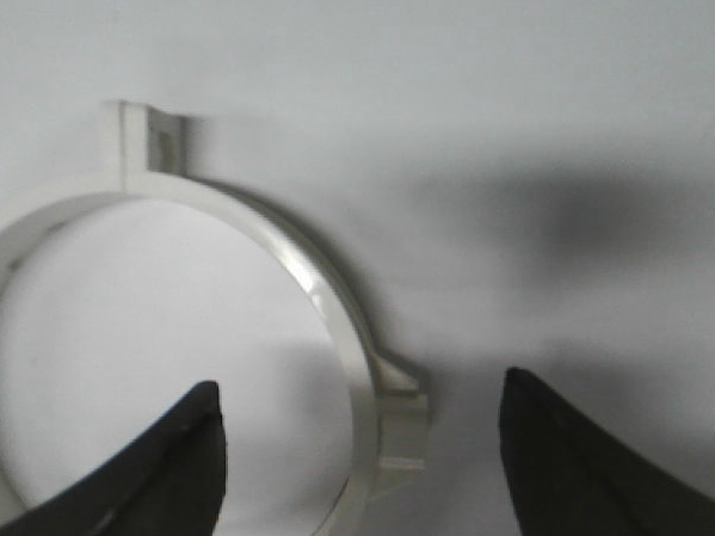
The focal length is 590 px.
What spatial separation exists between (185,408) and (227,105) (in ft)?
0.24

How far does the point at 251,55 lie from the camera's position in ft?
0.45

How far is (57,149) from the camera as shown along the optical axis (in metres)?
0.14

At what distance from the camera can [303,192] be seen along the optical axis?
0.468ft

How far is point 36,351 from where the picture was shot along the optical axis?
6.00 inches

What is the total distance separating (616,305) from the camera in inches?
5.92

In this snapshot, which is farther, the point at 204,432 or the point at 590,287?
the point at 590,287

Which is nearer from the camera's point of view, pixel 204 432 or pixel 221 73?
pixel 204 432

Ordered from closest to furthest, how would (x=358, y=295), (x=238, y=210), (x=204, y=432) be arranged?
1. (x=204, y=432)
2. (x=238, y=210)
3. (x=358, y=295)

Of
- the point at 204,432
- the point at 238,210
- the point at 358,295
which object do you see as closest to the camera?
the point at 204,432

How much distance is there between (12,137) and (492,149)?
119 millimetres

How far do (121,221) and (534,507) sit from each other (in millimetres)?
112

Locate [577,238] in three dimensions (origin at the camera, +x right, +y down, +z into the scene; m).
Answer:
(0.056, -0.008, 0.149)

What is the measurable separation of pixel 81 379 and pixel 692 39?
17.4 cm

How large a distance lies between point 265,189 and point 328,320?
36 millimetres

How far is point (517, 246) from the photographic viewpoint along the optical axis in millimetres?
151

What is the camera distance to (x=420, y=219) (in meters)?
0.15

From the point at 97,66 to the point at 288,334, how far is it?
3.10 inches

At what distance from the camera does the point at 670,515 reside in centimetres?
6.8

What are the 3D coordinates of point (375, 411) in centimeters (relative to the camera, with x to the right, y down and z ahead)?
(0.4, 3.2, 13.1)

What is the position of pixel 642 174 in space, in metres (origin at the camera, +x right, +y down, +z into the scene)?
(0.071, -0.023, 0.147)

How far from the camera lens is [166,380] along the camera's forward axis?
0.498 feet
